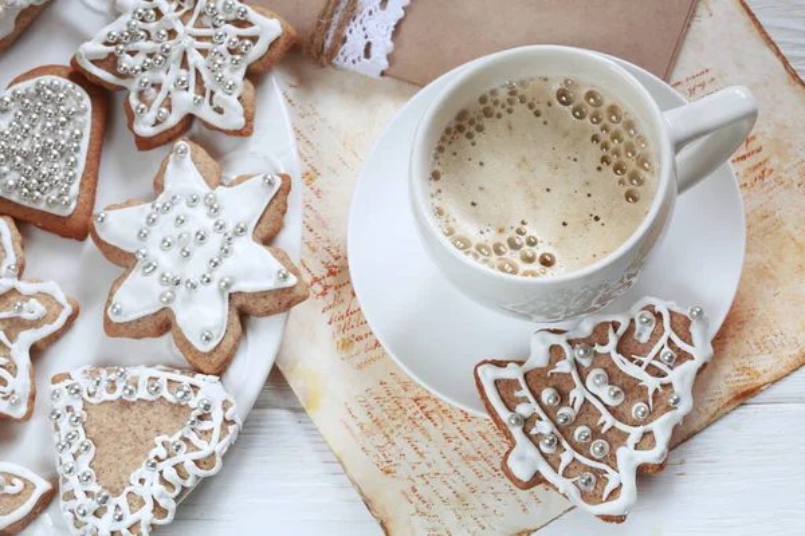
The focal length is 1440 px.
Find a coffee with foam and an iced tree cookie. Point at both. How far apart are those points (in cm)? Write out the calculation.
Coffee with foam: at (541, 177), depth ≈ 50.1 cm
Iced tree cookie: at (599, 402), depth ≈ 52.5 cm
Gap in the image plane ≈ 8.4 cm
Depth gap = 52.5 - 50.1 = 2.4 cm
Distance = √(gap in the image plane² + depth gap²) = √(8.4² + 2.4²) = 8.7 cm
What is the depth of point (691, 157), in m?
0.491
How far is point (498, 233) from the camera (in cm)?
50.1
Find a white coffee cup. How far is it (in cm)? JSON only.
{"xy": [660, 131], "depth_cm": 46.9}
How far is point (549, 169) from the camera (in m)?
0.501
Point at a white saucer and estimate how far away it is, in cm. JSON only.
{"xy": [487, 334], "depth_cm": 53.8}
